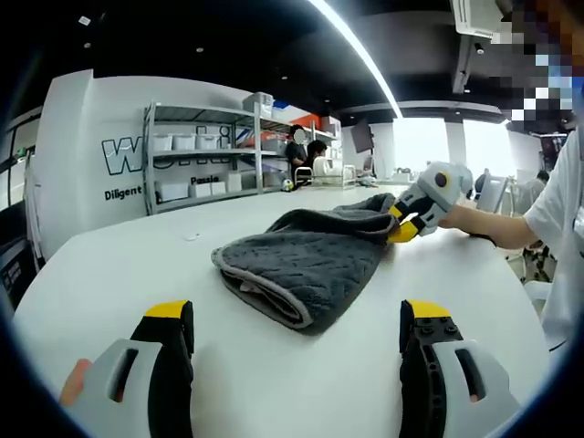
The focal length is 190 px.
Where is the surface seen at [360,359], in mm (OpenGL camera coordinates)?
(47, -101, -106)

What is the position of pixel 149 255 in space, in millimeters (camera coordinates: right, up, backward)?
(-287, -71, -294)

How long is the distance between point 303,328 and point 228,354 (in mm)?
67

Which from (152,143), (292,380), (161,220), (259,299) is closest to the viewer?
(292,380)

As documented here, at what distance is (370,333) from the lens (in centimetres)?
13.1

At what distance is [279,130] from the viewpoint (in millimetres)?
3565

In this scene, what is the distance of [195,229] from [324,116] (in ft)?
18.096

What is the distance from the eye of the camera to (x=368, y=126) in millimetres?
1992

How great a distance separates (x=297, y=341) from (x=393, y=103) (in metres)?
5.140

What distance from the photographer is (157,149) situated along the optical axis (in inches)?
64.15

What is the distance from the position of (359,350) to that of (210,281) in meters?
0.192

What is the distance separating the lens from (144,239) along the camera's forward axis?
0.391m

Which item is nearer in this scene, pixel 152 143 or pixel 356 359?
pixel 356 359

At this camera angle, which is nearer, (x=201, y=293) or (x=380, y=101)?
(x=201, y=293)

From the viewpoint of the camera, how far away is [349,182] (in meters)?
1.429

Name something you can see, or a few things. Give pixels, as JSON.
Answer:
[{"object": "white table", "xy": [118, 265]}]

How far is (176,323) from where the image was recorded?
7.5 cm

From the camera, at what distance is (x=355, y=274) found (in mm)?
191
